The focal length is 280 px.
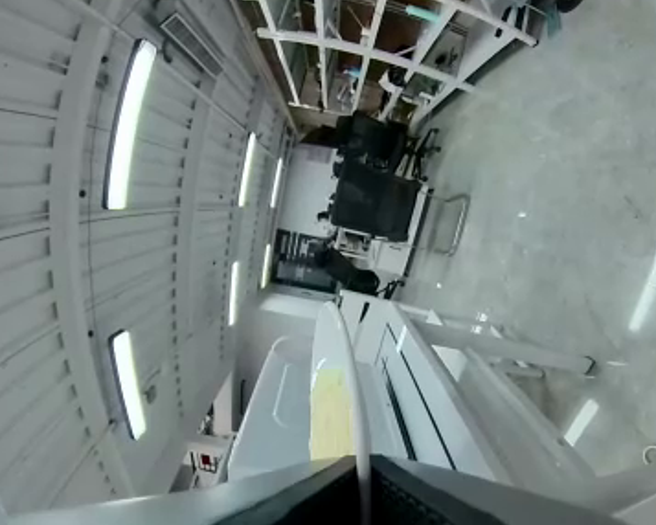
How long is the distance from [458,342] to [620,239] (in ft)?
2.45

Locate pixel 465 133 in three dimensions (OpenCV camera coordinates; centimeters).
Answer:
(117.0, -119.6, 226.1)

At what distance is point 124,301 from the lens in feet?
8.29

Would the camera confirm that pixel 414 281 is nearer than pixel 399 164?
Yes

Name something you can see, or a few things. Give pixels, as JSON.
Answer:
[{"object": "plate", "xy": [339, 377]}]

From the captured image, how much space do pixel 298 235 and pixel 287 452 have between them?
4773mm

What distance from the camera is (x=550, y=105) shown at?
1.18 m

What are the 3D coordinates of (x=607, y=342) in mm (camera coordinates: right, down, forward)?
(912, 216, 622)

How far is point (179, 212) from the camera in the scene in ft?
11.27

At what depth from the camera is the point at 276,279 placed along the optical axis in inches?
198.82

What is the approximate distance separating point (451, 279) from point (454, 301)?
20.9cm

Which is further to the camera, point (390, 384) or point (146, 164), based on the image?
point (146, 164)

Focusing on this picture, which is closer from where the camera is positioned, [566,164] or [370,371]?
[370,371]

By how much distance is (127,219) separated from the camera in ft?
8.11

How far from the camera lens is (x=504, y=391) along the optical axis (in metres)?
0.44

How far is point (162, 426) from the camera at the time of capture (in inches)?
129.44

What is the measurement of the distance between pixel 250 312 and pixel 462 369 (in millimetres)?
4613

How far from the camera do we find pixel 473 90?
2.27 m
